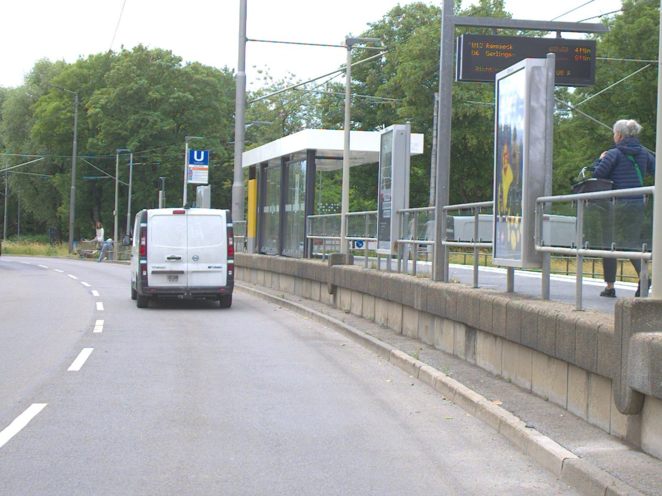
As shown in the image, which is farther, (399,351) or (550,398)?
(399,351)

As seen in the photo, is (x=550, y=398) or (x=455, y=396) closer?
(x=550, y=398)

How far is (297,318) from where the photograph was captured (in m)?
25.5

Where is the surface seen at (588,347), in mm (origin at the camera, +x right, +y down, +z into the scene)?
(1816, 698, 10198)

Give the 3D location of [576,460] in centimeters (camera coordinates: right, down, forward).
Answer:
(154, 132, 906)

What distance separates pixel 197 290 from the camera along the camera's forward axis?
26824 mm

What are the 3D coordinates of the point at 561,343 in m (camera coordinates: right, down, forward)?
(1.75, 0.72, 10.99)

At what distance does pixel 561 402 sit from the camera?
11412 mm

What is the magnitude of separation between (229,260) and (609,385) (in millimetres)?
17629

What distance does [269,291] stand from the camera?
3365 cm

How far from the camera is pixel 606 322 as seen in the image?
10.7m

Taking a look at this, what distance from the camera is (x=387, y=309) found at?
70.8 ft

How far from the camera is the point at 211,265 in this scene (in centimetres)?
2689

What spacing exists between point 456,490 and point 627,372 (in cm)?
145

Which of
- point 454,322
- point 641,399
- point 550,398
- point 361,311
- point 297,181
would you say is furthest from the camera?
point 297,181

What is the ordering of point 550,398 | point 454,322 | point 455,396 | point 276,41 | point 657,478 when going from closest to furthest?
point 657,478 < point 550,398 < point 455,396 < point 454,322 < point 276,41

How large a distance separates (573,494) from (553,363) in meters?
3.12

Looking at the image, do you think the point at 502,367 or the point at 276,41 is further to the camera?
the point at 276,41

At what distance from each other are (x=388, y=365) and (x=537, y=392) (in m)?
4.59

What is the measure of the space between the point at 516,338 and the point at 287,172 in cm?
2272

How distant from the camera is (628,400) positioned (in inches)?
359

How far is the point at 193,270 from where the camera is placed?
26832 mm

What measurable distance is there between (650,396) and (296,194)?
25.4 m
